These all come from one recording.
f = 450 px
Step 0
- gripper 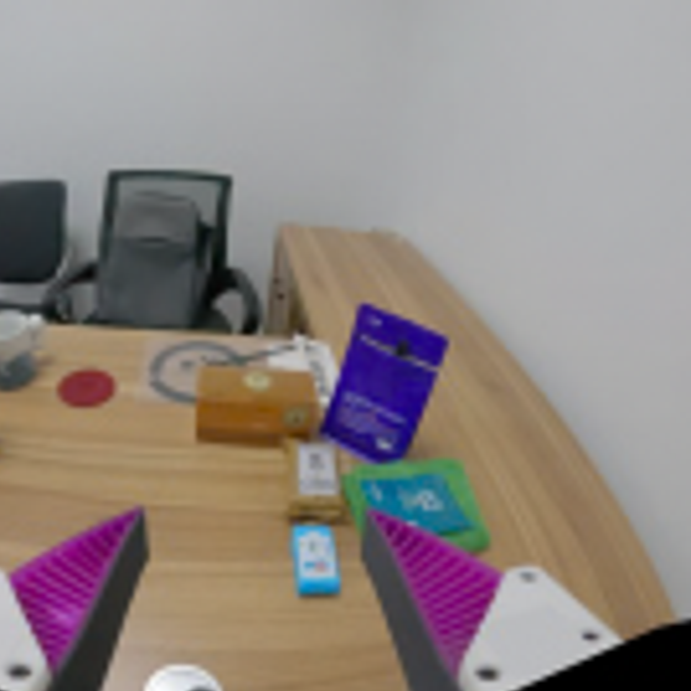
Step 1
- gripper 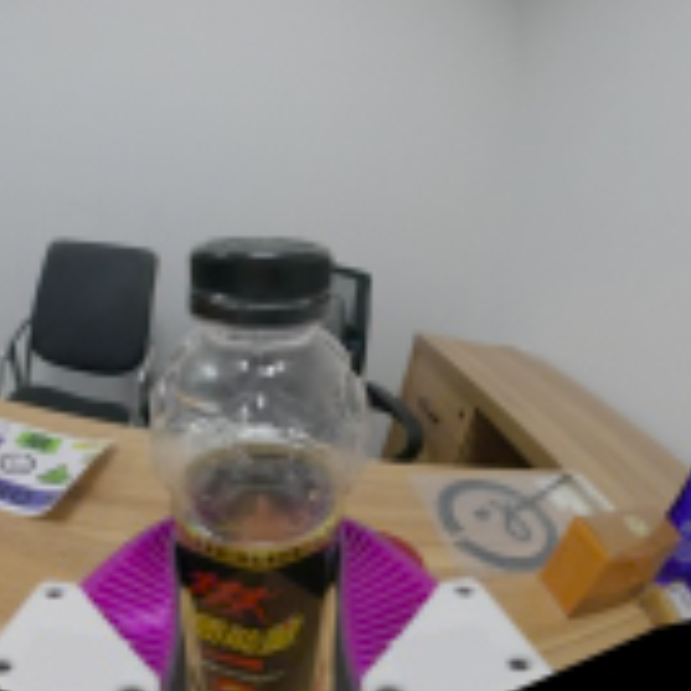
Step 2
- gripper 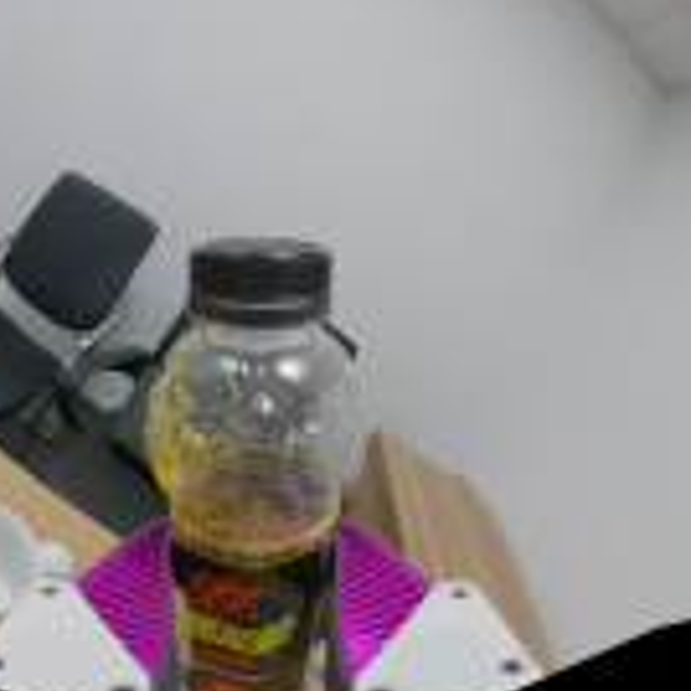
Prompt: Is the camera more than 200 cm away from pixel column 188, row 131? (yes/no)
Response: No.

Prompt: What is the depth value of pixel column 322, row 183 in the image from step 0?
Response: Roughly 182 cm.

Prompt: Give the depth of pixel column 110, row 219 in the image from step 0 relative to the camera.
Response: Roughly 128 cm.

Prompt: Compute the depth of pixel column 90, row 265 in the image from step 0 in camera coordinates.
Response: Roughly 124 cm.

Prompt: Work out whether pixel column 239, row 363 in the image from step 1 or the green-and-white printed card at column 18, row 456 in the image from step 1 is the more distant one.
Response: The green-and-white printed card at column 18, row 456 in the image from step 1.

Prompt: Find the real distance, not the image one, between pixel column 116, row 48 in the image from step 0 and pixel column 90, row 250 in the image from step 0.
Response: Roughly 88 cm.

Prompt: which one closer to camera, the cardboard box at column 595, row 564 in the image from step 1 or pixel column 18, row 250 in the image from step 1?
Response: The cardboard box at column 595, row 564 in the image from step 1.

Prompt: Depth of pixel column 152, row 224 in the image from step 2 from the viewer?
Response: Roughly 111 cm.

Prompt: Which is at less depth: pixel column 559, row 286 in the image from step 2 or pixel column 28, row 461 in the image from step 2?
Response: Pixel column 28, row 461 in the image from step 2.

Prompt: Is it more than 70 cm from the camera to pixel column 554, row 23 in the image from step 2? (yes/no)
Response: Yes.

